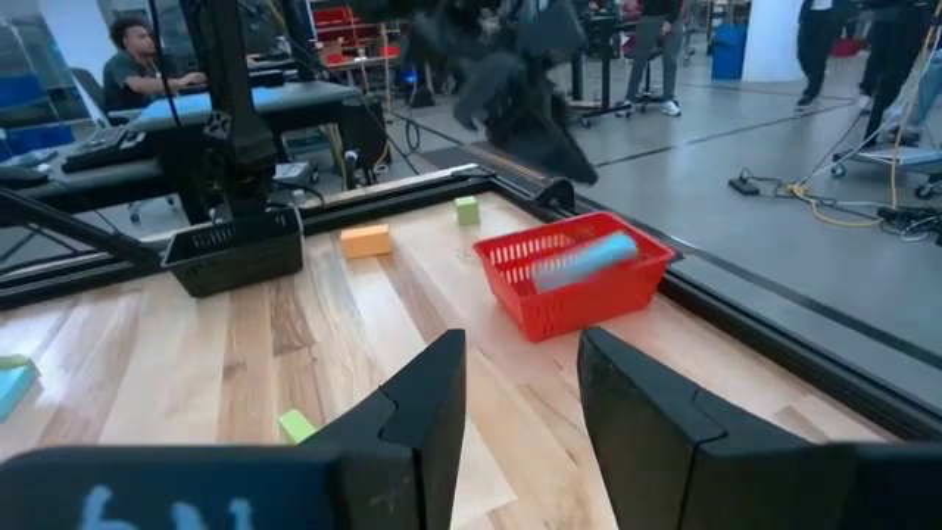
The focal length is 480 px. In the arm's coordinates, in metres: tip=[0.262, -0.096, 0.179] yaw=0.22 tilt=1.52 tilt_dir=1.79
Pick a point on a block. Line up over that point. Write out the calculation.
Block: pixel (582, 256)
Going straight down, the gripper lands: below the image
Gap right in the image ≈ 0.075 m
Gap up in the image ≈ 0.317 m
Image right, in the arm's axes = (cos(yaw), sin(yaw)) = (cos(0.22), sin(0.22)) = (0.976, 0.218)
Image up, in the arm's axes = (-sin(yaw), cos(yaw)) = (-0.218, 0.976)
Move = gap right × image right + gap up × image up = 0.075 × (0.976, 0.218) + 0.317 × (-0.218, 0.976) = (0.004, 0.326) m
Goal = tip + move = (0.262, -0.096) + (0.004, 0.326) = (0.266, 0.230) m
Distance to move = √(0.004² + 0.326²) = 0.326 m
Lined up before moving (within 0.02 m)? 0.326 ≥ 0.02, so no
